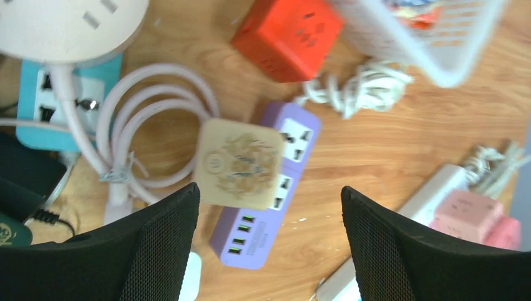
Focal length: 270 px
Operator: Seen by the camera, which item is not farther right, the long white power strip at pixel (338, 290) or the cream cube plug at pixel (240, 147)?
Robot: The cream cube plug.
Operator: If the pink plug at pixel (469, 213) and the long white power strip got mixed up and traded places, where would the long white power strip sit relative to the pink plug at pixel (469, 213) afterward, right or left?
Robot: Right.
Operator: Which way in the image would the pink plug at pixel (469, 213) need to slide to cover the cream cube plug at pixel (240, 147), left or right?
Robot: Left.
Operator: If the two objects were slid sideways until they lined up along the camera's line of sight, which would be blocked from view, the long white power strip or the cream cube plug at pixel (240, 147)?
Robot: The long white power strip.
